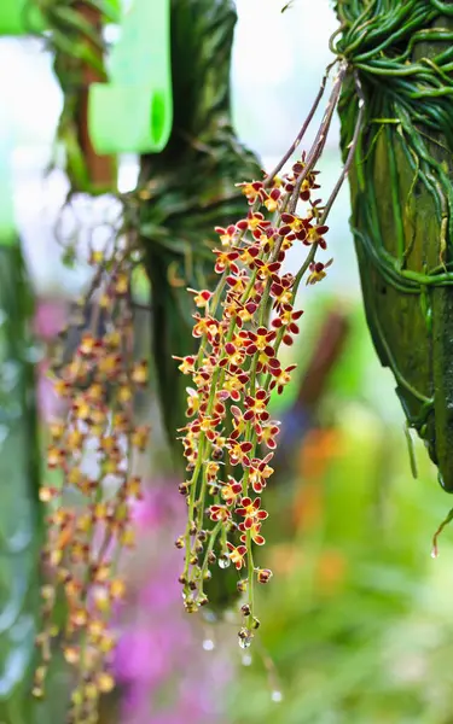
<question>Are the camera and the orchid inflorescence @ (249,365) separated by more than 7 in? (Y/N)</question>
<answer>Y.</answer>
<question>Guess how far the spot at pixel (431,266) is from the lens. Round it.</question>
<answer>16 in.</answer>
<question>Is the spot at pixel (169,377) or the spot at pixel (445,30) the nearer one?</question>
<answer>The spot at pixel (445,30).</answer>
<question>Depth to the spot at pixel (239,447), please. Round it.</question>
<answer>15 in.</answer>
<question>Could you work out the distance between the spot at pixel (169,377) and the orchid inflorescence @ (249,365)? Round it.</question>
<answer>4 in.</answer>
